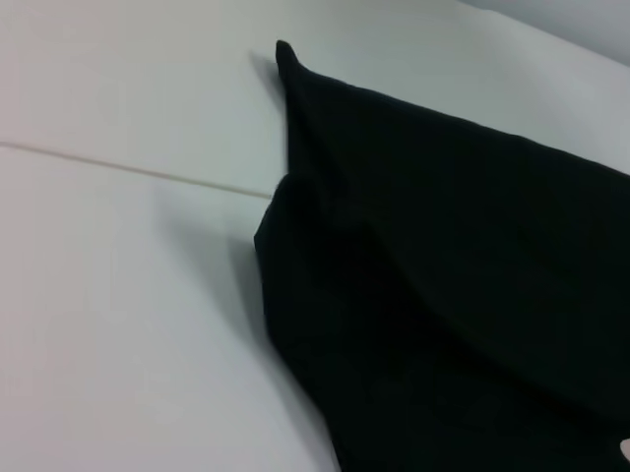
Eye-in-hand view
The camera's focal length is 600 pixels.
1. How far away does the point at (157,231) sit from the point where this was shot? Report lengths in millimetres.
291
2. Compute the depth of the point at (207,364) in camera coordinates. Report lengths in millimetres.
247
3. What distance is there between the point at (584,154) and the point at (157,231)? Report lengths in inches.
19.2
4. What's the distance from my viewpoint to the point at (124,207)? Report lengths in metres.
0.294
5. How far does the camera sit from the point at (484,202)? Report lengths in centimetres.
44.4
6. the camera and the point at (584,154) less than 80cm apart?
Yes
